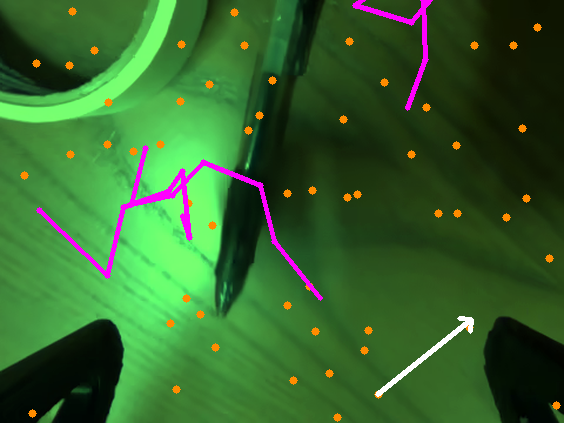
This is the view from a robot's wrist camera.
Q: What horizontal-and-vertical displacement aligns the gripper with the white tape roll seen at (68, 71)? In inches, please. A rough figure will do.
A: left: 3 inches, up: 2 inches
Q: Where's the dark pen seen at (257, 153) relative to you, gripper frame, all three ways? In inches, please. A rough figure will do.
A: left: 1 inch, up: 1 inch, forward: 2 inches
